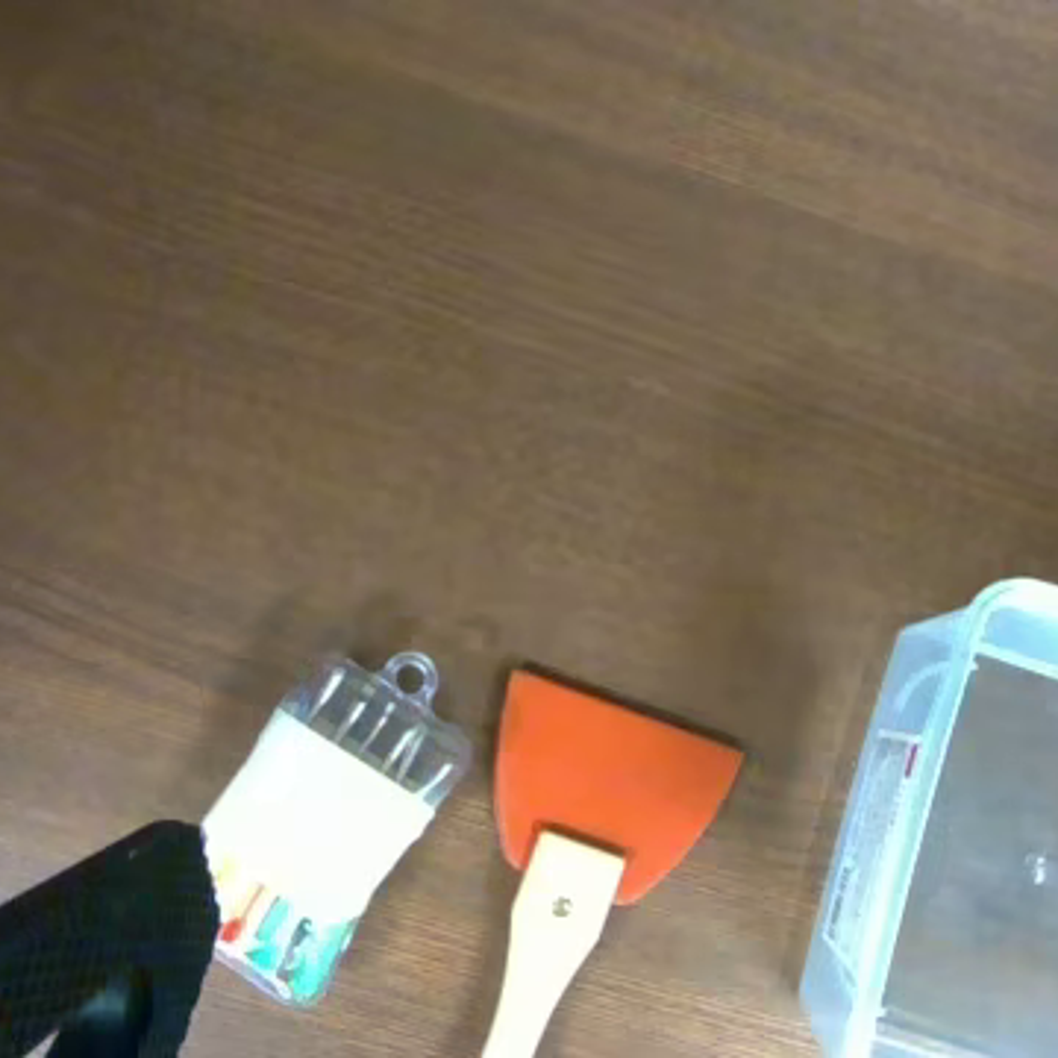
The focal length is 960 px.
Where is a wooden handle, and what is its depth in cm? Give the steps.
Position in the image: (568, 886)
Endpoints: (509, 940), (578, 966)
Size in the image = √((578 - 509)² + (966 - 940)²) = 74 px
Physical size ≈ 2.7 cm
Distance = focal length × physical size / size in the image = 960 × 2.7 / 74 = 35.0 cm
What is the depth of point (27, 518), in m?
0.367
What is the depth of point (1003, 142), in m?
0.441
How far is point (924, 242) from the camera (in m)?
0.429
